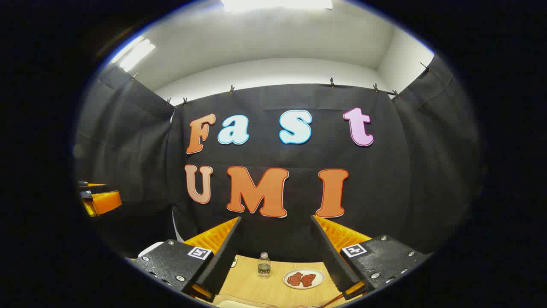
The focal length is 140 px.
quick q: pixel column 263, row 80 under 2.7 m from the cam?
yes

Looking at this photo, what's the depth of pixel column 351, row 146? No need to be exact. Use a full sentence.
The picture puts pixel column 351, row 146 at a depth of 0.72 m.

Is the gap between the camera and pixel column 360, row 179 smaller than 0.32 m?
no

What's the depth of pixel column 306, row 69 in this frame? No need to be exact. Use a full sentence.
Pixel column 306, row 69 appears at a camera distance of 1.34 m.

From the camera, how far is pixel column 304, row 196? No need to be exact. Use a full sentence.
The camera sees pixel column 304, row 196 at a depth of 0.70 m.

